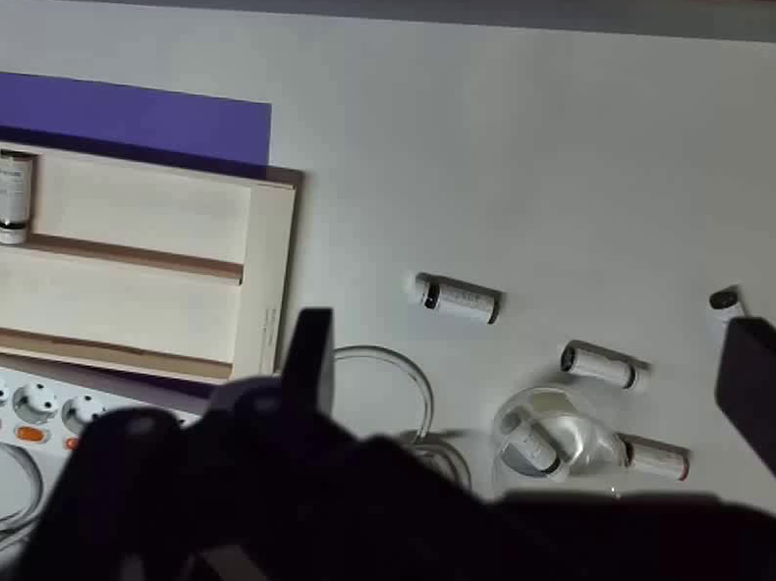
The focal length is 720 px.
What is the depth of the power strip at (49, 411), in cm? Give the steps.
Physical span ≈ 8.1 cm
Edge pixels: (43, 451), (57, 363)
Span in pixels = √((57 − 43)² + (451 − 363)²) = 89 px
Depth = focal length × physical span ÷ span in pixels = 720 × 8.1 ÷ 89 = 65.5 cm
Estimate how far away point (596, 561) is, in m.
0.079
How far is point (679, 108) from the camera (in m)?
0.614
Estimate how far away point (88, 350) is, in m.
0.637
